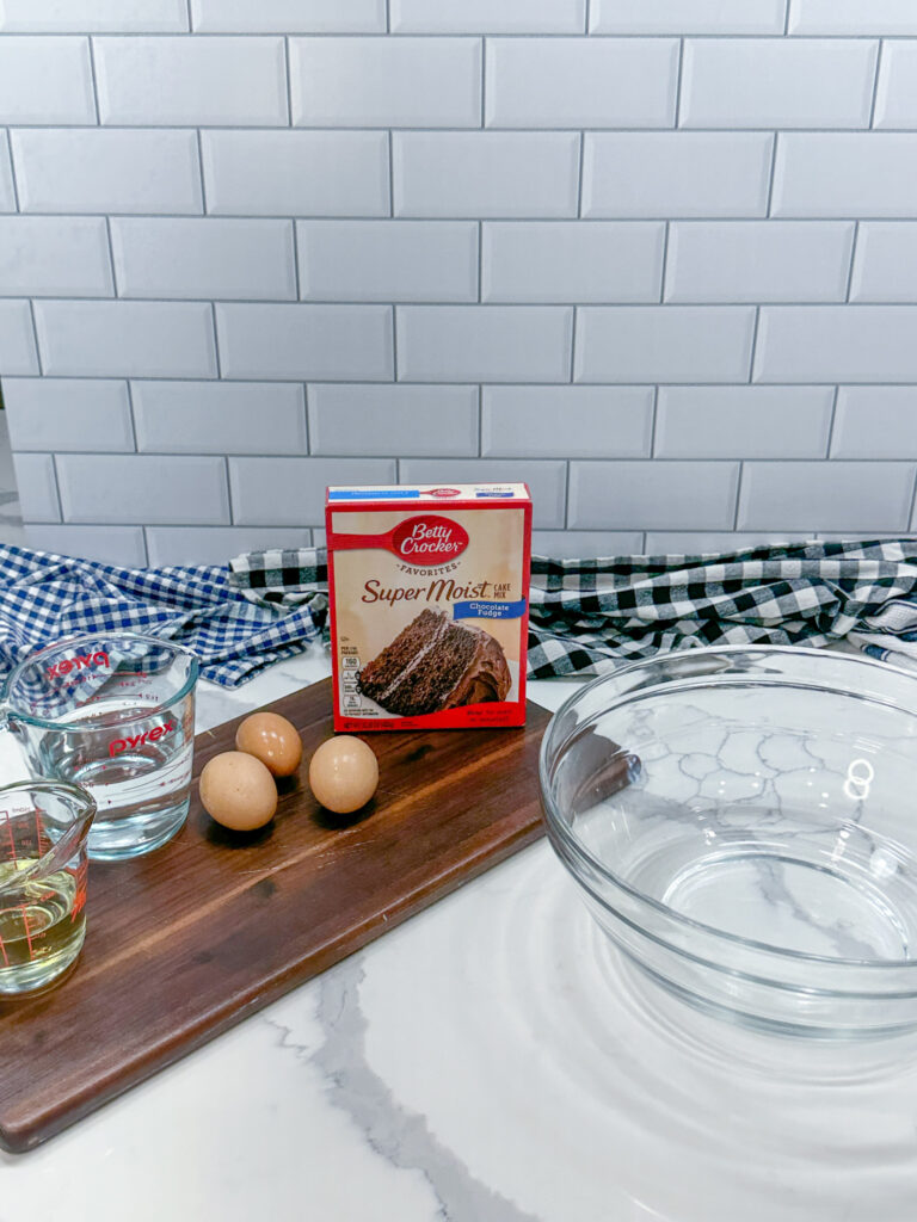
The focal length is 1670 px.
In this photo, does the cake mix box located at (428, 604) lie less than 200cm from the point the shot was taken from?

yes

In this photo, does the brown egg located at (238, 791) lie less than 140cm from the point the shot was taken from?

yes

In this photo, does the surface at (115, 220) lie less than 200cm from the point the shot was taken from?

yes

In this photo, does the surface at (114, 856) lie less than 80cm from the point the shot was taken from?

no

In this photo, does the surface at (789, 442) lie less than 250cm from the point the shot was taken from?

yes

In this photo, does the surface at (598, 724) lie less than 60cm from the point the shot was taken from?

no

